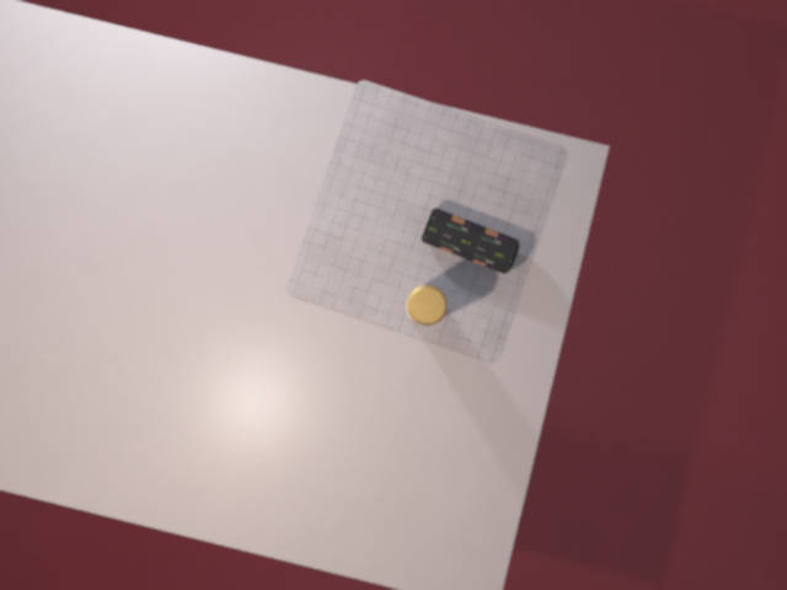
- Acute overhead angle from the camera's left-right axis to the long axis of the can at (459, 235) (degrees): 21 deg
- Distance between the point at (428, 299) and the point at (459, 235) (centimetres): 13 centimetres
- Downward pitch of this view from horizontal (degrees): 88 deg
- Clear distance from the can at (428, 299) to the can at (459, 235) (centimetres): 6 centimetres
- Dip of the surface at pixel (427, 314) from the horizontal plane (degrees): 0 deg
